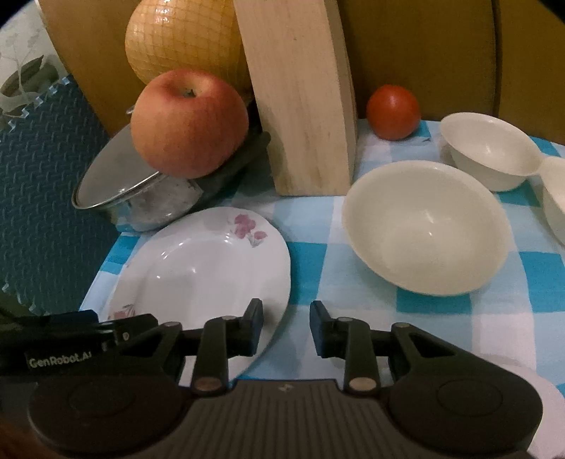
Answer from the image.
tomato position in the image:
<394, 111>
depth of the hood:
Can't see any hood
large cream bowl (x, y):
<427, 226>
can see the netted pomelo:
Yes
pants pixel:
Pants not visible
